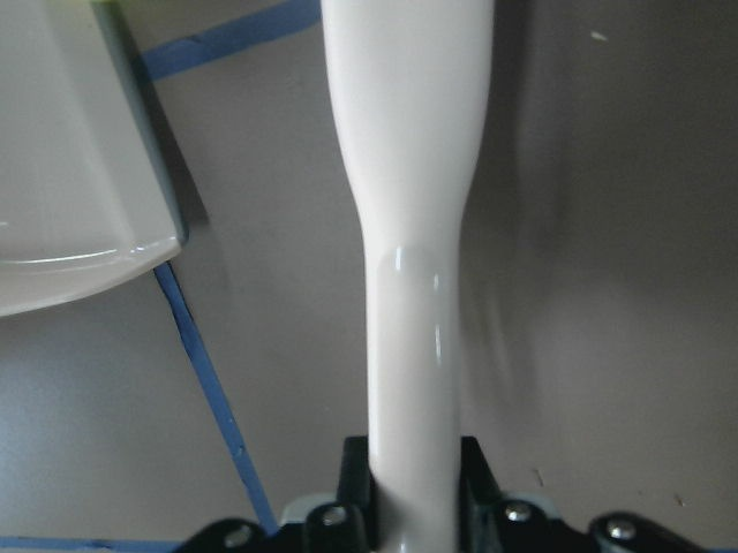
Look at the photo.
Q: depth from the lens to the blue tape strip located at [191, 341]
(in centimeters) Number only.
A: 23.7
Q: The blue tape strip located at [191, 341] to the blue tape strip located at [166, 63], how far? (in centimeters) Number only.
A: 11.6
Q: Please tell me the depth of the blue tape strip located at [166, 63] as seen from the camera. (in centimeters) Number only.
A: 19.1
